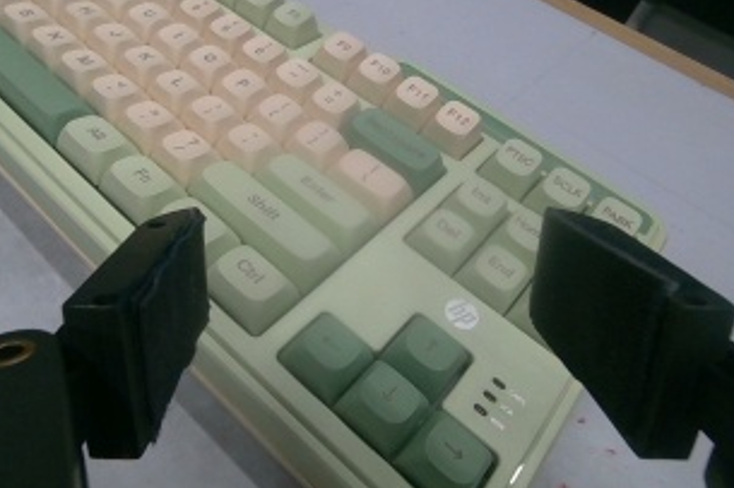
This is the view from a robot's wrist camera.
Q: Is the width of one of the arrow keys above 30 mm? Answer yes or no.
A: No.
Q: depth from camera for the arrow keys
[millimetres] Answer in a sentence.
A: I'd say 126 mm.
